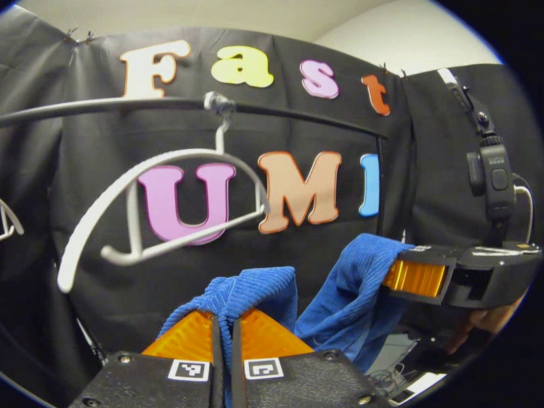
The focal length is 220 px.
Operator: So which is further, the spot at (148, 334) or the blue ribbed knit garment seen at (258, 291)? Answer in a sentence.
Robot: Given the spot at (148, 334) and the blue ribbed knit garment seen at (258, 291), the farther one from the lens is the spot at (148, 334).
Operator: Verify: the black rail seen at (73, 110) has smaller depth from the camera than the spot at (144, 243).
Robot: yes
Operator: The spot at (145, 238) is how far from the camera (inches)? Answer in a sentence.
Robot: The range from the camera to the spot at (145, 238) is 23.5 inches.
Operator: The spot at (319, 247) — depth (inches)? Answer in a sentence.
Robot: From the viewpoint of this photo, the spot at (319, 247) is 31.7 inches away.
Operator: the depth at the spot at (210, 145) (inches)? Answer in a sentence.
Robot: The distance from the camera to the spot at (210, 145) is 25.3 inches.
